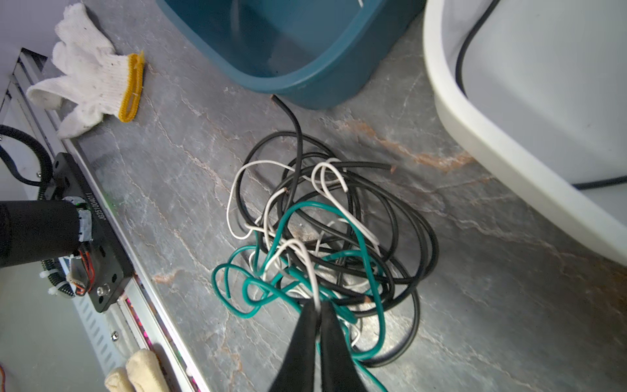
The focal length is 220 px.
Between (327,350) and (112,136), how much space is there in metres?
0.337

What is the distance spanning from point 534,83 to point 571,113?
0.022 meters

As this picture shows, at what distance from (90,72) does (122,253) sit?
0.655ft

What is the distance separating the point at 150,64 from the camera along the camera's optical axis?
0.241 m

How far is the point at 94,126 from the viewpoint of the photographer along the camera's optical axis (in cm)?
27.9

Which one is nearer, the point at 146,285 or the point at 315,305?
the point at 315,305

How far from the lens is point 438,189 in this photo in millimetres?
136

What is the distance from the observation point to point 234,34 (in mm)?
186

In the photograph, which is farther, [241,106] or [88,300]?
[88,300]

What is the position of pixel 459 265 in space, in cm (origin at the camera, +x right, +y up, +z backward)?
(8.5, -4.3, -13.1)

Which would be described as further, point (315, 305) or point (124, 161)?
point (124, 161)

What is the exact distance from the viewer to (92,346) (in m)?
0.266

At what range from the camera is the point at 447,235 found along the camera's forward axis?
0.438ft

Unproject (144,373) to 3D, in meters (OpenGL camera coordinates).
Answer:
(-0.167, -0.168, -0.212)

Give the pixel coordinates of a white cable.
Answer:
(306, 258)

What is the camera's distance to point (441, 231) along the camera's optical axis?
0.135 metres

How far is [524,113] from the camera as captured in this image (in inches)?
4.67

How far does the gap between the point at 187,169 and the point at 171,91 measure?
8.1cm
